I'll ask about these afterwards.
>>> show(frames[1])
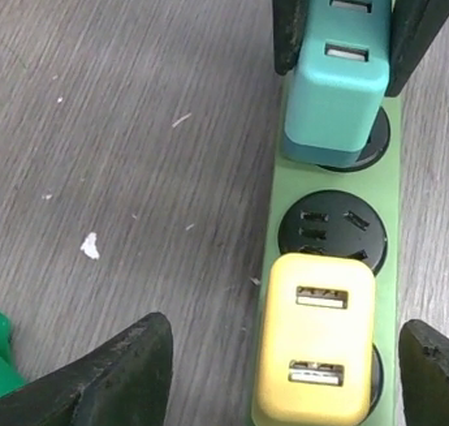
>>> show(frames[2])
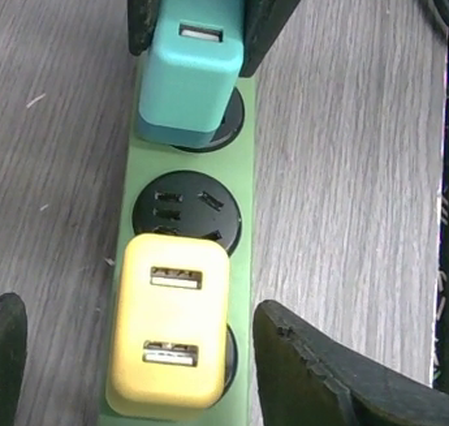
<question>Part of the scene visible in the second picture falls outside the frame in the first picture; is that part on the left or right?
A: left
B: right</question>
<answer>B</answer>
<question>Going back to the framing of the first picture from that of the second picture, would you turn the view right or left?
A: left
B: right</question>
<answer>A</answer>
